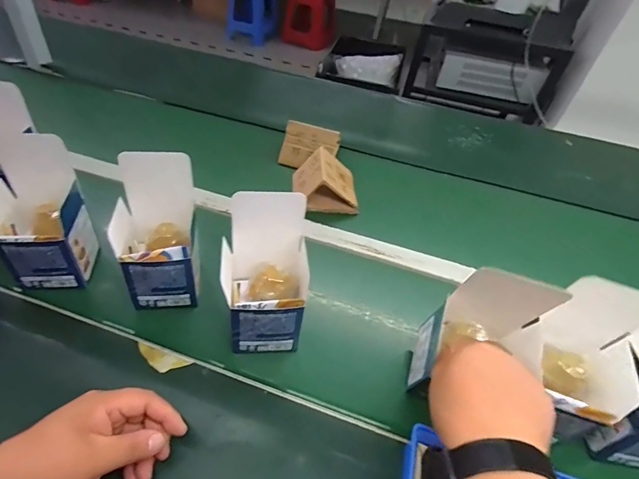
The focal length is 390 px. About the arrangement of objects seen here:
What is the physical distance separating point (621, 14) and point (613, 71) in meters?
0.241

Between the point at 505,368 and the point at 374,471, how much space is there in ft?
0.606

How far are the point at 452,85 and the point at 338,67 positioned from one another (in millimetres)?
786

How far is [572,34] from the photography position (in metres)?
1.944

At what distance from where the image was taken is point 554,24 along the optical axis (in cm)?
196.4

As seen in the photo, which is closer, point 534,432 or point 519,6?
point 534,432

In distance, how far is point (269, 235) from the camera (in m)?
0.458

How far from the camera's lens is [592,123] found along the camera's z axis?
2.043 m

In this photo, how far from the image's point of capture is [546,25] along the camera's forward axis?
1.986m

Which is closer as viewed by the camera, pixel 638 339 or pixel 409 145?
pixel 638 339

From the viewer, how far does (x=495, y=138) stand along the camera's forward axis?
0.932m

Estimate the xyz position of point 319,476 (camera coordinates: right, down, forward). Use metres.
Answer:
(-0.001, 0.236, 0.387)

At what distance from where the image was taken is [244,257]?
0.470m

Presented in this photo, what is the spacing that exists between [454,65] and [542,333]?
193.7cm

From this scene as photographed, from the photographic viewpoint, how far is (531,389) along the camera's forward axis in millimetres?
296

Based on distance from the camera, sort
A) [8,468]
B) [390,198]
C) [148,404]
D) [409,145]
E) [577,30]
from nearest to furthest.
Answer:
[8,468] < [148,404] < [390,198] < [409,145] < [577,30]

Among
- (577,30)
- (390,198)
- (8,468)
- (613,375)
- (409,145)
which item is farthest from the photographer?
(577,30)

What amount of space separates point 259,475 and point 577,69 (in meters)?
2.258

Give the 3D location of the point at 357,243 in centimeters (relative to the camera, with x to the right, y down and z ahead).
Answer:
(6.0, 0.6, 64.4)

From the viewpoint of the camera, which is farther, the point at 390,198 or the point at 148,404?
the point at 390,198

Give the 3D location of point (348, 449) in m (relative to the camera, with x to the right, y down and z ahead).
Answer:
(0.029, 0.219, 0.408)

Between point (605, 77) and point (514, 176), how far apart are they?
4.798ft

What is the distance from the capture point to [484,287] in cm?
37.7
